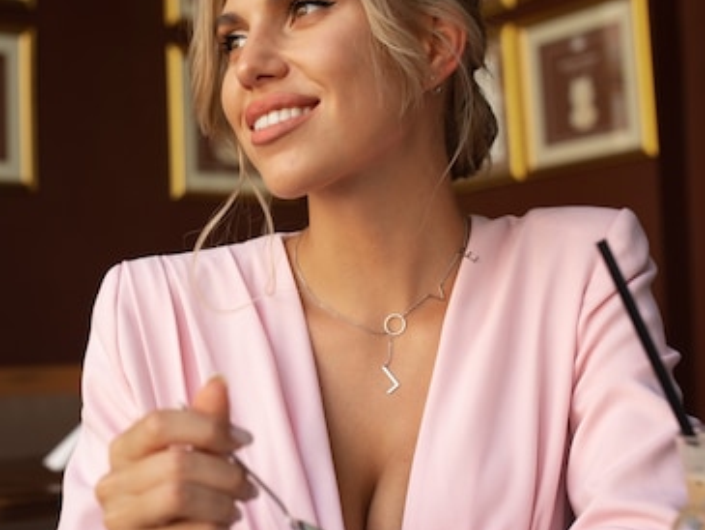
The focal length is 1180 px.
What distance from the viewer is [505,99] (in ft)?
17.3

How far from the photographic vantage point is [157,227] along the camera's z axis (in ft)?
16.4

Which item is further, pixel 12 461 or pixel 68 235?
pixel 68 235

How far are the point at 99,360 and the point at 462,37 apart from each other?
0.65m

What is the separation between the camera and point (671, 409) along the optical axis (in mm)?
1240

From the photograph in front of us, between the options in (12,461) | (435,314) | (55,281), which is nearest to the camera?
(435,314)

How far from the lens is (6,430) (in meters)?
4.40

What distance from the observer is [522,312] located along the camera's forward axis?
4.78 ft

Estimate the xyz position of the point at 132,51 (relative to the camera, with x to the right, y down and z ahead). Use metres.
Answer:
(-0.93, -0.90, 4.99)

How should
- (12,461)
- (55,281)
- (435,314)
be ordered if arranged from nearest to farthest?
(435,314) < (12,461) < (55,281)

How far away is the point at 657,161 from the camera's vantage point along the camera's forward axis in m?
4.71

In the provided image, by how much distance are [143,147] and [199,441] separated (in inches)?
167

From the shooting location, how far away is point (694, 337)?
15.8 feet

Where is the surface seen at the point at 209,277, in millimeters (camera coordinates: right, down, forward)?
(-179, 16, 1474)

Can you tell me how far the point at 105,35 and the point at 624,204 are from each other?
224cm

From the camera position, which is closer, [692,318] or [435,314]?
[435,314]

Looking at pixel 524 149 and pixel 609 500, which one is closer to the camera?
pixel 609 500

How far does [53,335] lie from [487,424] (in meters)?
3.57

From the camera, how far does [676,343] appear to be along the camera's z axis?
4.84 meters

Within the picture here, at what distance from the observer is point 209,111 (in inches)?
66.7

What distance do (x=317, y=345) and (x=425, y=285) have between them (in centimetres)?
17

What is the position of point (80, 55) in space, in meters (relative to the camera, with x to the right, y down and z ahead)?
(-1.13, -0.87, 4.86)

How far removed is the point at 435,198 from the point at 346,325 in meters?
0.22
